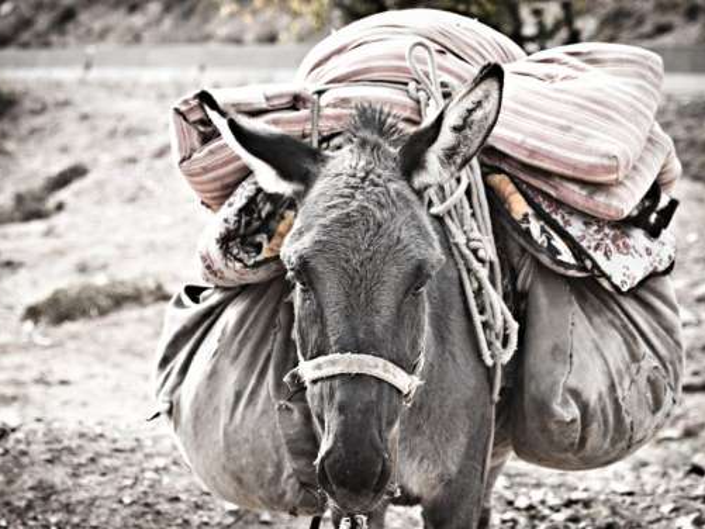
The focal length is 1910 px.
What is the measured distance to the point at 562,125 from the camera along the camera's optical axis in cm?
653

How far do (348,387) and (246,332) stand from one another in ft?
5.88

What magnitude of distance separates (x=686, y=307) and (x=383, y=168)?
9.27 metres

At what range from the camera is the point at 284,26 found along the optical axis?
40935mm

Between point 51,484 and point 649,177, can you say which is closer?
point 649,177

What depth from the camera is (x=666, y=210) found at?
720cm

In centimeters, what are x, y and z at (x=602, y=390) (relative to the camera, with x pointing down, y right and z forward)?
(43, 86, 659)

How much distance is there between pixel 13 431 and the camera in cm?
1204

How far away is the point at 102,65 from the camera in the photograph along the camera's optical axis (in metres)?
45.0

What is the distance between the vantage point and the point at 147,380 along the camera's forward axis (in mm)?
14271

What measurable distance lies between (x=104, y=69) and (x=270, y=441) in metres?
38.9

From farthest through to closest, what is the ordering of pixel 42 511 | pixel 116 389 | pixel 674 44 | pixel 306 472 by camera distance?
1. pixel 674 44
2. pixel 116 389
3. pixel 42 511
4. pixel 306 472

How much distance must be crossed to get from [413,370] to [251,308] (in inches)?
61.0

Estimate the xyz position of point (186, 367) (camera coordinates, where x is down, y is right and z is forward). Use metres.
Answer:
(0.38, -0.61, 6.99)

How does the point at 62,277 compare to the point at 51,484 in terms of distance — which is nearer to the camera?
the point at 51,484

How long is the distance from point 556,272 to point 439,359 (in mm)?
979

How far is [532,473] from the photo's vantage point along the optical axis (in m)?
10.8

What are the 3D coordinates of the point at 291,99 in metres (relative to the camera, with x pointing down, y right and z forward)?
(-0.54, -0.20, 6.28)

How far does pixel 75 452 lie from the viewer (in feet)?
37.4

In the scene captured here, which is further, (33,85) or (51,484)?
(33,85)

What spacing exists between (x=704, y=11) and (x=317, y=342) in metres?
25.6

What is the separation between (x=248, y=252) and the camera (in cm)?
605

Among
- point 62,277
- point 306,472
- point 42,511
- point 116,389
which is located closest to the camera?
point 306,472
